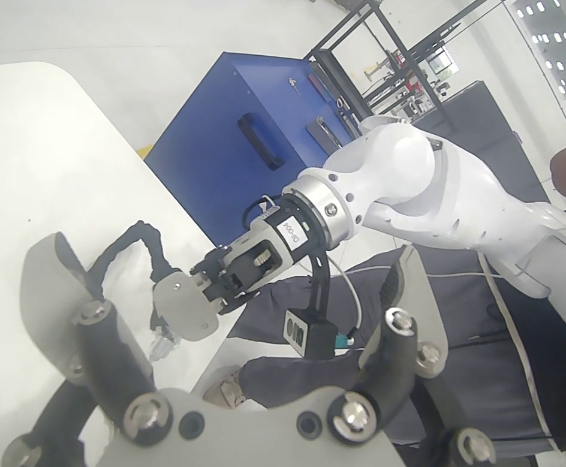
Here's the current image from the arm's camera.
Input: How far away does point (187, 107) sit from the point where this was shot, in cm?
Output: 69.0 centimeters
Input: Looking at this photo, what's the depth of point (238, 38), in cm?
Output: 280.7 centimeters
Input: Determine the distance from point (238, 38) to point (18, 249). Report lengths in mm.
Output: 3185 millimeters
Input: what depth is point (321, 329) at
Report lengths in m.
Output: 0.268 meters
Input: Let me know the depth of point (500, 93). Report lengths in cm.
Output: 538.6 centimeters
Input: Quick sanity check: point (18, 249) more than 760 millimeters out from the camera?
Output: nope
